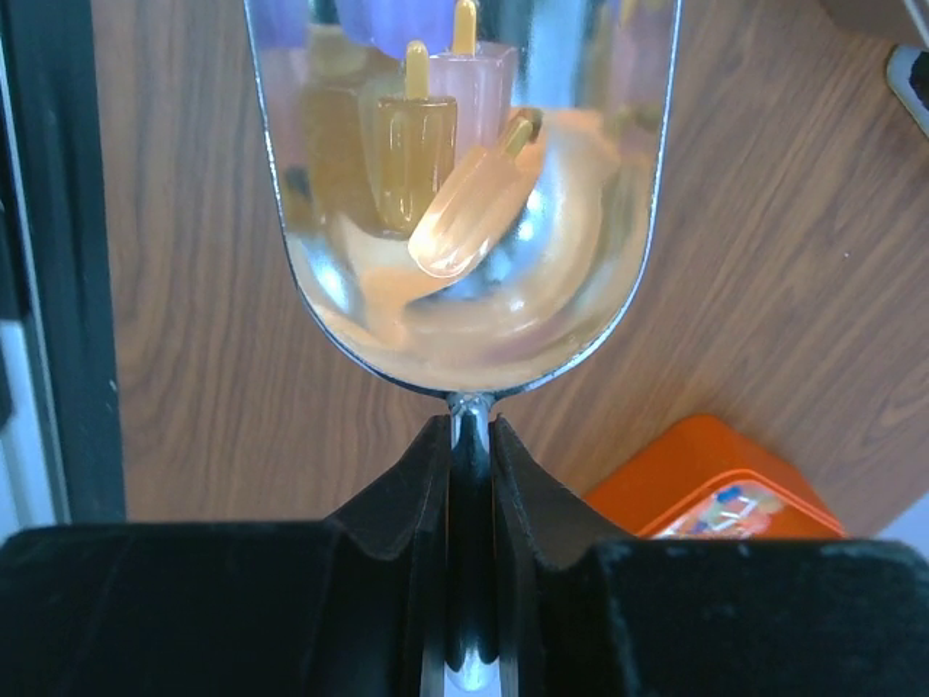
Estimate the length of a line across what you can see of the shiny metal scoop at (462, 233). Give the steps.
Actual size ≈ 7.7 cm
Edges: (462, 67), (462, 535)
Size in pixels = 535 − 67 = 468 px
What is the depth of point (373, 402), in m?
0.343
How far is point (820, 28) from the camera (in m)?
0.252
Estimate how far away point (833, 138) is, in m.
0.288
